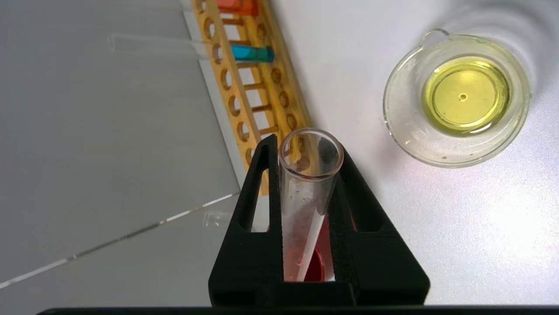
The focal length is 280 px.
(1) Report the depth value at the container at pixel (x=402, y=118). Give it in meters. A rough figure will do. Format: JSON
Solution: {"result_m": 0.25}
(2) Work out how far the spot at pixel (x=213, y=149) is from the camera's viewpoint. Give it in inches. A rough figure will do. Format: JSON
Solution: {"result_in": 19}
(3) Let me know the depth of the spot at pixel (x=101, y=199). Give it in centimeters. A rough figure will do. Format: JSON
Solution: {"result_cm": 38}
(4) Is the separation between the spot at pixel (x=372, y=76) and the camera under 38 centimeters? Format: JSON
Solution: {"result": true}
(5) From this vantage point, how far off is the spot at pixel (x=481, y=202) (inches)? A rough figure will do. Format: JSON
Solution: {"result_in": 9}
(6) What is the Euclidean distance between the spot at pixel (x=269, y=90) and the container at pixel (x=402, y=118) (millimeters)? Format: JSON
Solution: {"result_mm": 168}
